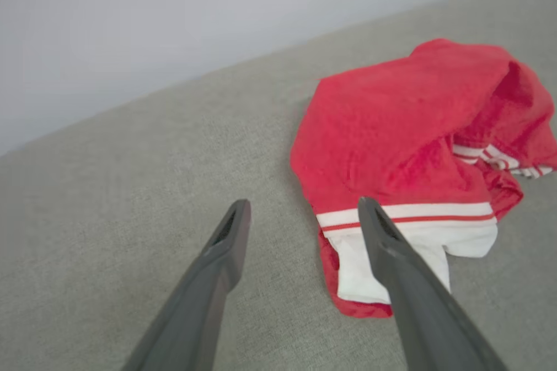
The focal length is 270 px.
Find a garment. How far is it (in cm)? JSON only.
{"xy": [396, 133], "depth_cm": 20.3}
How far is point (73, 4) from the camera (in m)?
0.316
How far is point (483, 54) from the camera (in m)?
0.217
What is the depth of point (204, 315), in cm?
6.4
